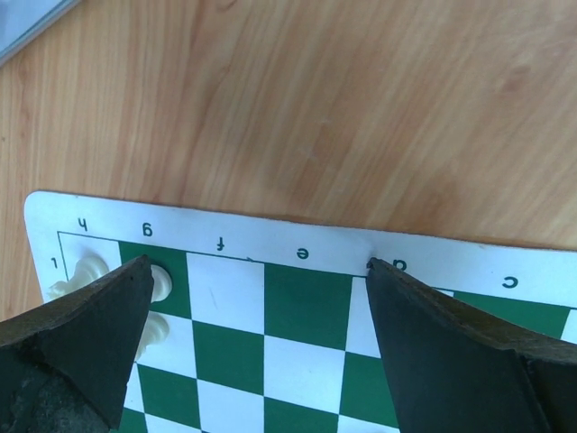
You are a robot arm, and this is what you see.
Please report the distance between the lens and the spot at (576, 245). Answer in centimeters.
13.2 centimeters, roughly.

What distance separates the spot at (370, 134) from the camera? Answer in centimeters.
The camera is 13.7 centimeters from the spot at (370, 134).

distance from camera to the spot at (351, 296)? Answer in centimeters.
The depth is 15.9 centimeters.

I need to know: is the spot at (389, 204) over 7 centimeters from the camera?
yep

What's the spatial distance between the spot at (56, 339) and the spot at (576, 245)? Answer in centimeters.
About 15.2 centimeters, straight-line.

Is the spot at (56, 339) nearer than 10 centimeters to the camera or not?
yep

